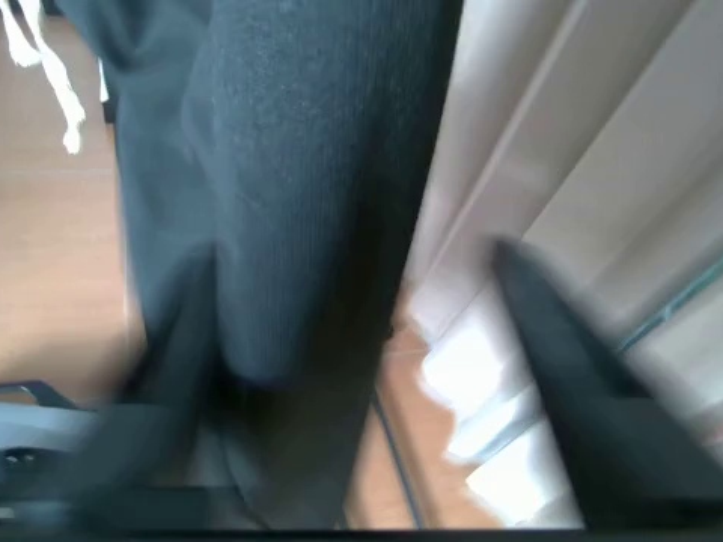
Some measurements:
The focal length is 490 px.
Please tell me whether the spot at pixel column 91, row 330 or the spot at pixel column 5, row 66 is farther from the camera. The spot at pixel column 5, row 66
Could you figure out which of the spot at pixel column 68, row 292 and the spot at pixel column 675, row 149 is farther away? The spot at pixel column 68, row 292
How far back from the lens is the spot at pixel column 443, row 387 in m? ~1.30 m
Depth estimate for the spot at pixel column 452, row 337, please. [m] ~1.20 m
